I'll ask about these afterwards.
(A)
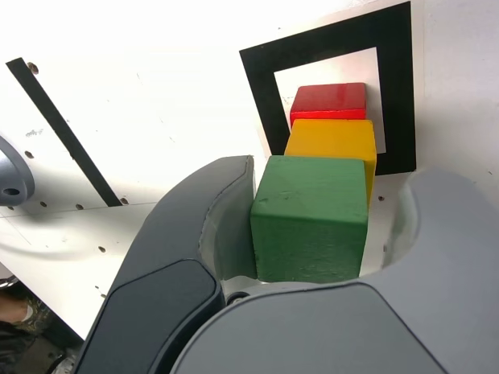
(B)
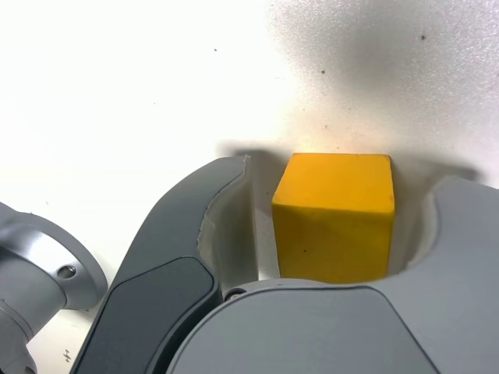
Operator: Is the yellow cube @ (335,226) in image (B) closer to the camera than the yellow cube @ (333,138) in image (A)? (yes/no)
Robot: yes
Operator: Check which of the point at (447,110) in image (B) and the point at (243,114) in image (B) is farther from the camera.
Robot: the point at (243,114) in image (B)
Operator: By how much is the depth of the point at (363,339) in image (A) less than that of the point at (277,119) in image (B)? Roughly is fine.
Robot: 8 centimetres
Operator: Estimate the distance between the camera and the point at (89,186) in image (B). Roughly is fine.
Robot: 20 centimetres
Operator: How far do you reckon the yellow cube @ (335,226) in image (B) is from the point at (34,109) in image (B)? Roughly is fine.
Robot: 18 centimetres
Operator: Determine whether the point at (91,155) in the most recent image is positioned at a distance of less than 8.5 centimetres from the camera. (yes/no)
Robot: no
